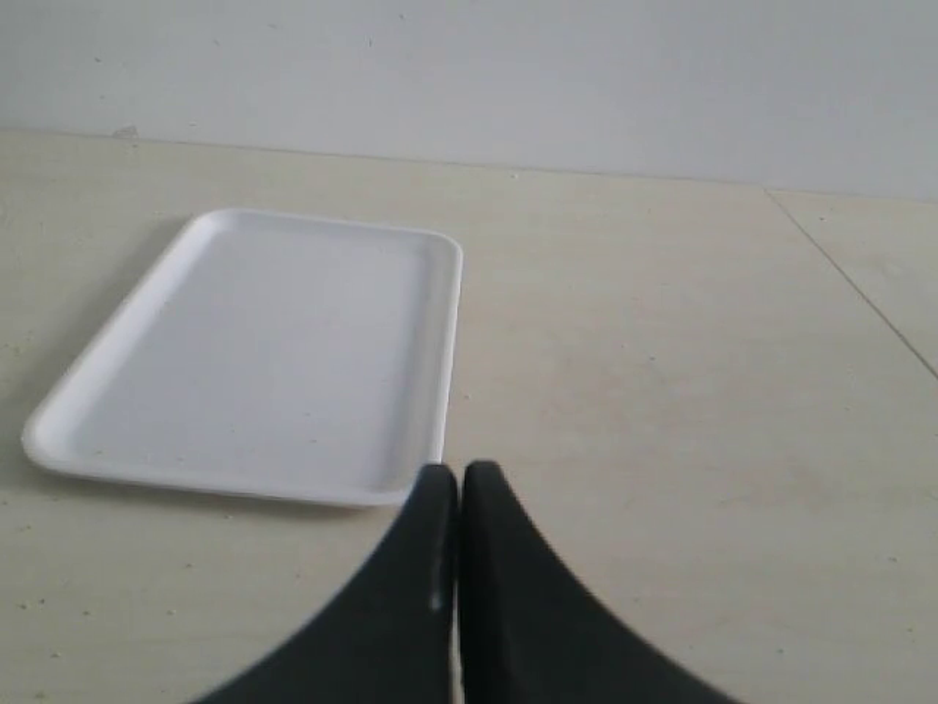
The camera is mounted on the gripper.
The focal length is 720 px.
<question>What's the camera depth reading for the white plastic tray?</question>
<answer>From the viewpoint of this photo, the white plastic tray is 417 millimeters away.</answer>
